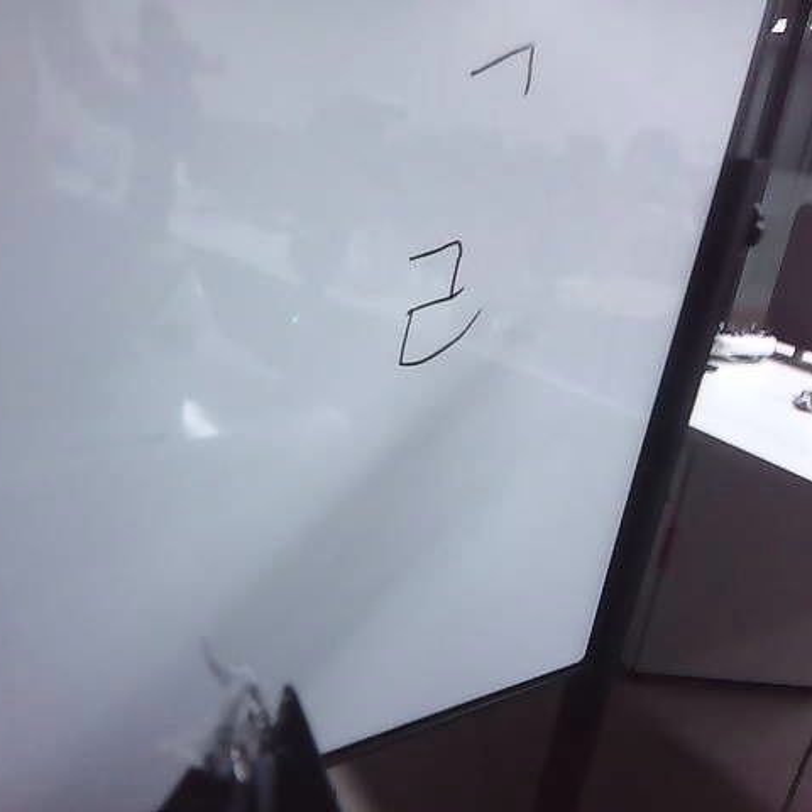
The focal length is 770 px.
The approach depth from the fingertips to the whiteboard at (39, 422) is about twenty-seven centimetres.
For the fingers to line up with the whiteboard at (39, 422), the hand should shift fourteen centimetres left.
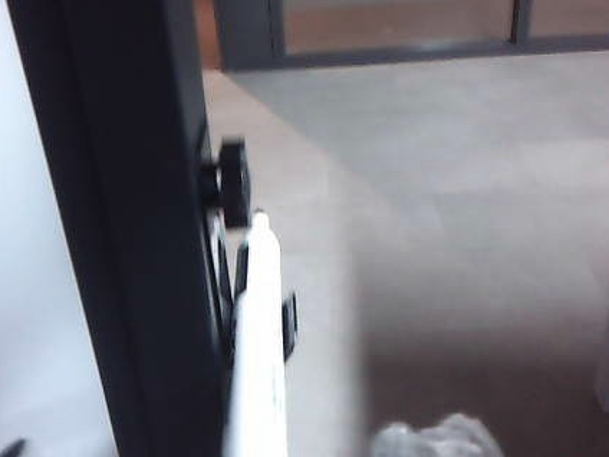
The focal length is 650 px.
The approach depth from the fingertips to the marker pen at (257, 381) is about four centimetres.
